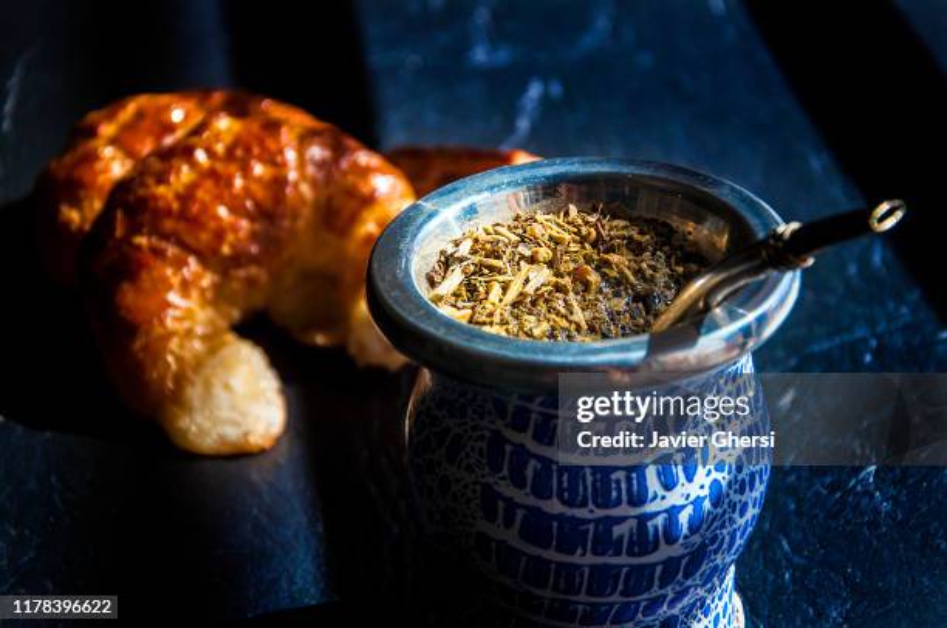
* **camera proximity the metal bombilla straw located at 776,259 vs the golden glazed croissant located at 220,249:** metal bombilla straw
